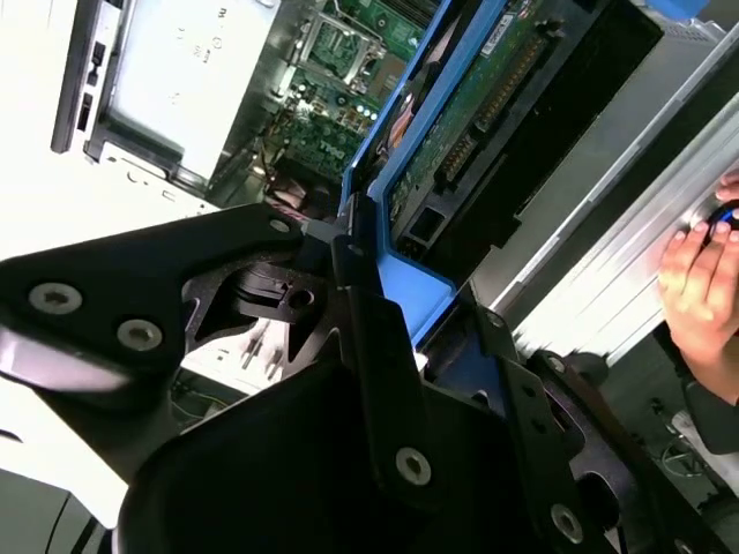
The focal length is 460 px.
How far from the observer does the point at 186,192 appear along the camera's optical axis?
31.7cm

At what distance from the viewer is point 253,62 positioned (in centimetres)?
28.4

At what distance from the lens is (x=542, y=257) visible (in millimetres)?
335

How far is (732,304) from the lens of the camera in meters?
0.47

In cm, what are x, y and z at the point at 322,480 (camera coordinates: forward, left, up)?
(6.5, 0.6, -2.9)

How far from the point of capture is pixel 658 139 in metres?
0.28

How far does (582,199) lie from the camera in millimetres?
315

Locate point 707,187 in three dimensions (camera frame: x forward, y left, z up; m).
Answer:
(0.476, -0.358, 0.092)

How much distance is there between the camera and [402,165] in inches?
6.18

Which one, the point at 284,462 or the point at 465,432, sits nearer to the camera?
the point at 284,462

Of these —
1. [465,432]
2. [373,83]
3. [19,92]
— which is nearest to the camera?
[465,432]

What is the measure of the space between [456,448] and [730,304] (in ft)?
1.75

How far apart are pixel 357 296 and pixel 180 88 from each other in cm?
26.2

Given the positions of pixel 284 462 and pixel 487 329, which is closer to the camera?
pixel 284 462

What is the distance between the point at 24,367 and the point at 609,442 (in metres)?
0.11

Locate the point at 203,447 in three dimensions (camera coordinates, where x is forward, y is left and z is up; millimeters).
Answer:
(61, 22, -23)

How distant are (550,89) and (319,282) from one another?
77 millimetres

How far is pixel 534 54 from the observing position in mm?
115

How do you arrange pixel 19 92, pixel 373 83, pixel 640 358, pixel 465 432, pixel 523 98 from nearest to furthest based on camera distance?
pixel 465 432, pixel 523 98, pixel 19 92, pixel 373 83, pixel 640 358

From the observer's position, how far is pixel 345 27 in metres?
0.38

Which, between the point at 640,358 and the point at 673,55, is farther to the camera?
the point at 640,358

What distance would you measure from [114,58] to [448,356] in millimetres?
282

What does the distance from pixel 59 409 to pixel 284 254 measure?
0.184 ft
